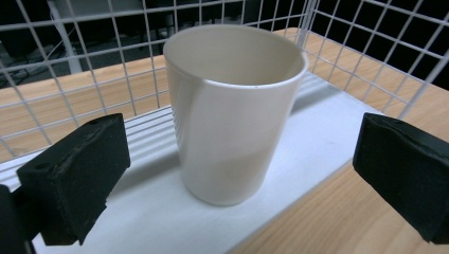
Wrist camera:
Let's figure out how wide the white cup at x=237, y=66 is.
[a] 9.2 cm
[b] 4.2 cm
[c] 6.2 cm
c
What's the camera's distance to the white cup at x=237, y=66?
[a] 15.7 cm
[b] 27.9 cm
a
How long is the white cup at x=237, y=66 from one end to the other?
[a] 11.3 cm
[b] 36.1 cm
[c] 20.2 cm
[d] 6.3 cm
a
